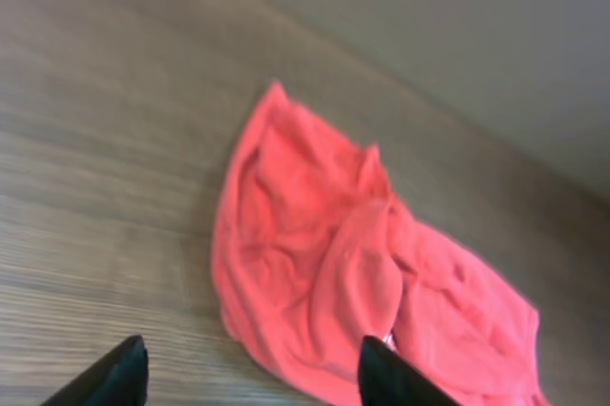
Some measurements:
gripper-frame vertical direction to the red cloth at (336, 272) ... down
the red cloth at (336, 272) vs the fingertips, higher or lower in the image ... higher
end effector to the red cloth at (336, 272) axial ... 15 cm
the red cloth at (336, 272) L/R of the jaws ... right
